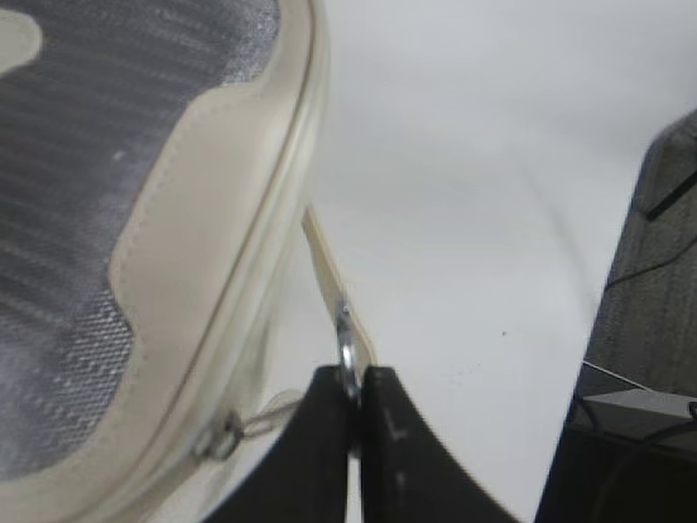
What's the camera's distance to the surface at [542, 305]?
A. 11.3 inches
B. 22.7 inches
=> A. 11.3 inches
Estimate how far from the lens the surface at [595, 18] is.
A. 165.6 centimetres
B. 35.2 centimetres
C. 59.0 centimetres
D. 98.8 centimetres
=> B. 35.2 centimetres
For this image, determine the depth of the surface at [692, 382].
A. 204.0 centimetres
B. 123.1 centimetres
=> B. 123.1 centimetres
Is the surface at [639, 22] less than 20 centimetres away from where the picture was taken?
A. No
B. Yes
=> A. No
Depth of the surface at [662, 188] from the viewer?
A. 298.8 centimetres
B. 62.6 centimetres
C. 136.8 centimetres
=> C. 136.8 centimetres
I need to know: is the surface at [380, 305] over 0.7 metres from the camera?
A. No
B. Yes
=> A. No
